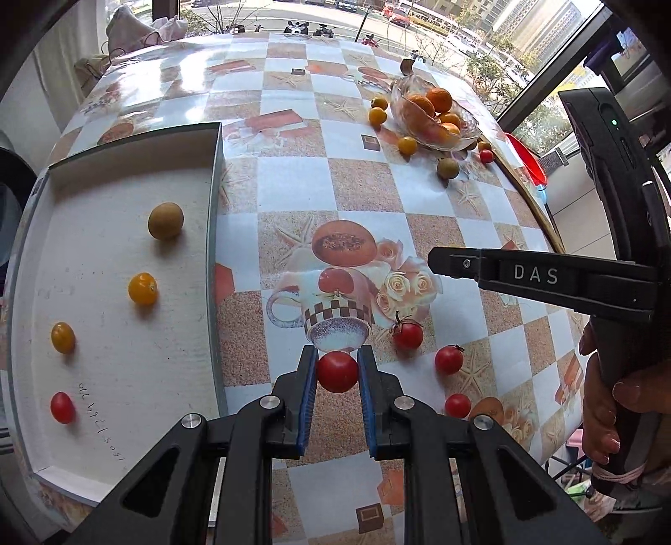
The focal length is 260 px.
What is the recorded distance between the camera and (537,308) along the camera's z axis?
250 millimetres

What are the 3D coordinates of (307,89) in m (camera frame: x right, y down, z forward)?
(-0.040, -0.254, 0.261)

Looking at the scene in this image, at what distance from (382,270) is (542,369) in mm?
238

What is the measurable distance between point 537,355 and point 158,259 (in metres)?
0.39

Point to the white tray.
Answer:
(108, 377)

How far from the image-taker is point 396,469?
0.513ft

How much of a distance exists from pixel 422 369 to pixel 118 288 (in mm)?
242

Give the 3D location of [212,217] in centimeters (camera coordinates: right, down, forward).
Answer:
(-8.7, -4.8, 16.0)

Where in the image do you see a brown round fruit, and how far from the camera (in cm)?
[165,220], 14.5 cm

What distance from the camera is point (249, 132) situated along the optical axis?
21.6cm

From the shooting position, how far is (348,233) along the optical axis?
207 millimetres

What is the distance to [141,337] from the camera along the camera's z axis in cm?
13.7

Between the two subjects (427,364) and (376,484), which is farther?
(427,364)

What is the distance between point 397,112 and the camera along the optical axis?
0.25 meters

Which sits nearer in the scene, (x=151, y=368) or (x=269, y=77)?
(x=151, y=368)

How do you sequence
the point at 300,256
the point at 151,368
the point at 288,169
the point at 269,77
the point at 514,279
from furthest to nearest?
1. the point at 269,77
2. the point at 288,169
3. the point at 300,256
4. the point at 151,368
5. the point at 514,279

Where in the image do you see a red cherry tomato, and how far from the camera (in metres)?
[337, 371], 0.103 metres

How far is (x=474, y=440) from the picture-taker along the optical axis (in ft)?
0.18

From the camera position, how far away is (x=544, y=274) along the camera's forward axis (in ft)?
0.24

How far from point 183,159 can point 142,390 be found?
0.636 feet
